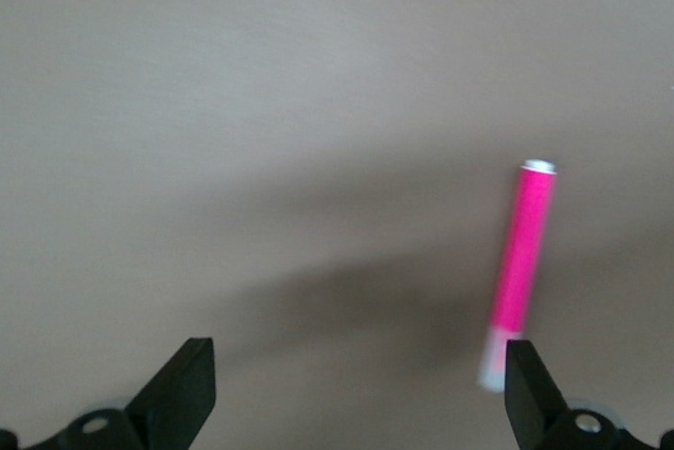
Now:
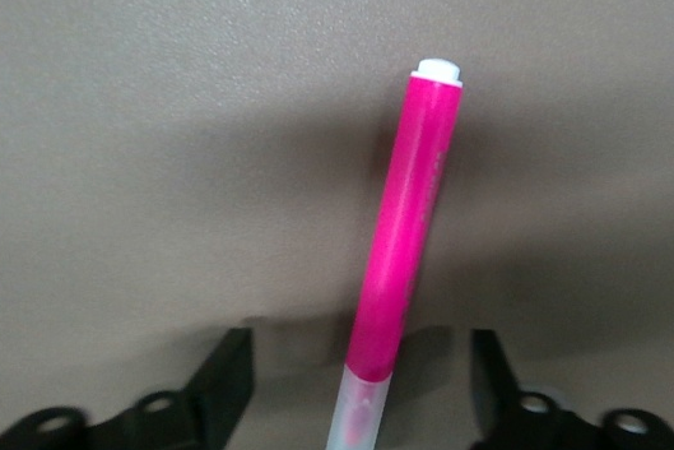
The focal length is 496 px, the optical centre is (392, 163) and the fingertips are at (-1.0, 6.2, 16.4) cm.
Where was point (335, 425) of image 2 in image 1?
[487, 356]
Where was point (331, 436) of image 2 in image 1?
[484, 363]
